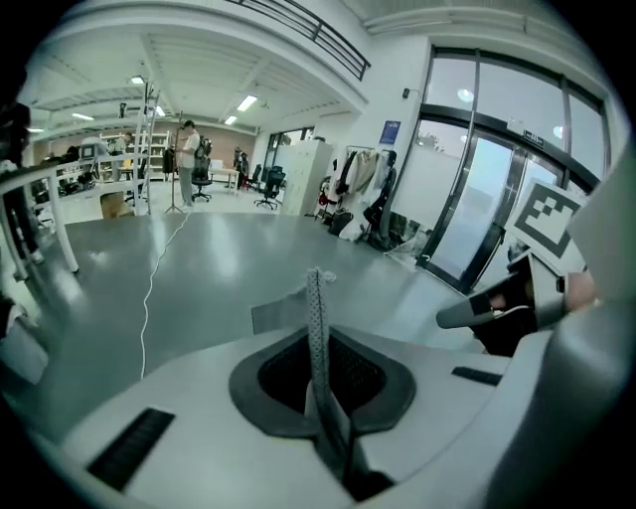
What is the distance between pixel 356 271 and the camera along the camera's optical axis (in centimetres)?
150.7

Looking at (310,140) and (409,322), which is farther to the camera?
(310,140)

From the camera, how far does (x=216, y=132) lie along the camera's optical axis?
426.5 cm

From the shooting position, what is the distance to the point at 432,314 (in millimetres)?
1174

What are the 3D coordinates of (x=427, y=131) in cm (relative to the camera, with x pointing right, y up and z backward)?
(189.3, 207.1, -181.3)

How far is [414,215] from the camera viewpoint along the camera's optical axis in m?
2.32

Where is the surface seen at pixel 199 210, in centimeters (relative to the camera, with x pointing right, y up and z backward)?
(-242.2, 87.7, -259.5)

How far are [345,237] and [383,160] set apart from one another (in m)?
1.31

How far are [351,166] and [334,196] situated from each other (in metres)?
0.59

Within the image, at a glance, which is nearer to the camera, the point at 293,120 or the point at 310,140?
the point at 310,140

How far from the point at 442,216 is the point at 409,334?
205.7cm

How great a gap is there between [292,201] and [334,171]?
4.522ft

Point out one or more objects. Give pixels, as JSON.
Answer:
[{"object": "tall glass doors", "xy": [497, 199]}]

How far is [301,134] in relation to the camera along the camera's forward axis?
391.4 cm

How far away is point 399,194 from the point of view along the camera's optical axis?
2.44 m

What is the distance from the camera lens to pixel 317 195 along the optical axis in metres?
3.39

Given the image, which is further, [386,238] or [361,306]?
[386,238]

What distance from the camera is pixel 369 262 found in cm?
180.5
